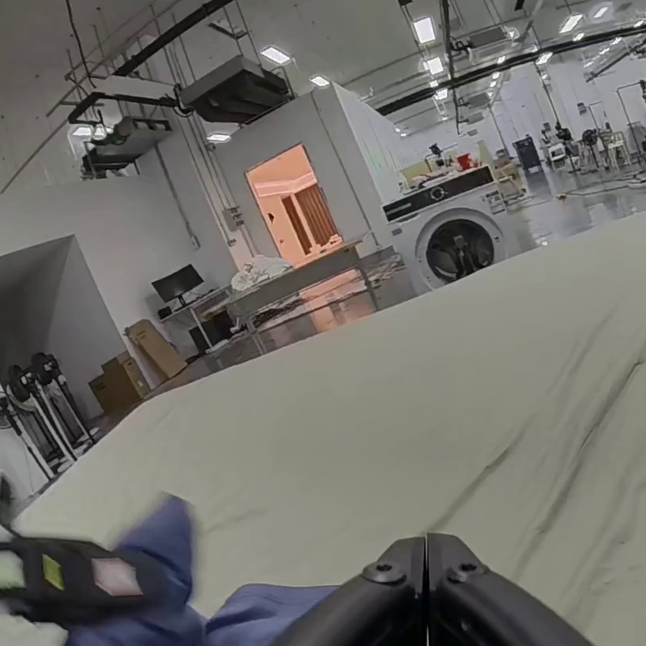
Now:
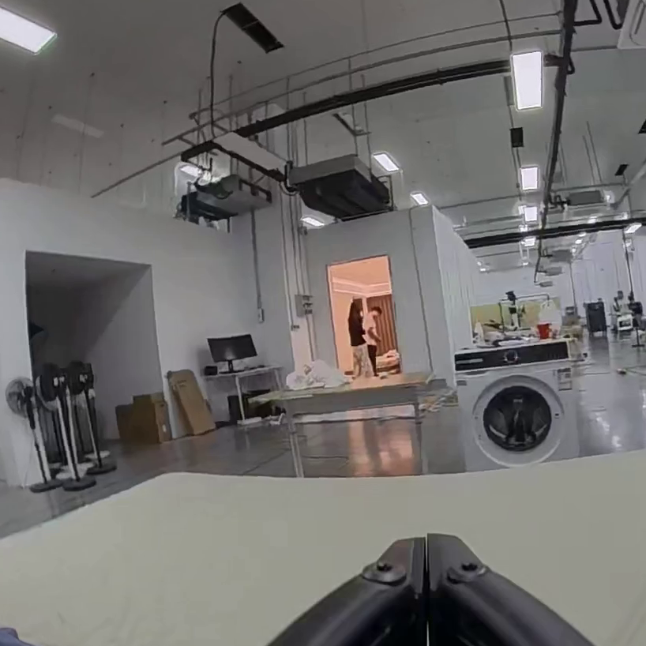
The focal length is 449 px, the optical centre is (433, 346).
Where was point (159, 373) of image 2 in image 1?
[118, 334]
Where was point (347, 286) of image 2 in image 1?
[271, 187]
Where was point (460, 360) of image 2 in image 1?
[389, 211]
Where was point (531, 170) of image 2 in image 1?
[425, 23]
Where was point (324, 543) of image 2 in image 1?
[290, 391]
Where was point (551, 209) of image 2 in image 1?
[456, 57]
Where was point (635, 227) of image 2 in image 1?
[546, 57]
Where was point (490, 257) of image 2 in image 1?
[407, 120]
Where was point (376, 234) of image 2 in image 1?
[284, 127]
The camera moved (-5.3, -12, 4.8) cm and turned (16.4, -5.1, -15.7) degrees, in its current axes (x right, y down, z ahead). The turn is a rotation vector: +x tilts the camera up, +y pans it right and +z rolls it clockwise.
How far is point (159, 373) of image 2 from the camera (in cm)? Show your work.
In image 1: (118, 334)
Lens distortion: too large to triangulate
Depth by eye ≈ 522.9 cm
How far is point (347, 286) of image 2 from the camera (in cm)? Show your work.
In image 1: (271, 187)
Lens distortion: too large to triangulate
Depth by eye ≈ 798.1 cm
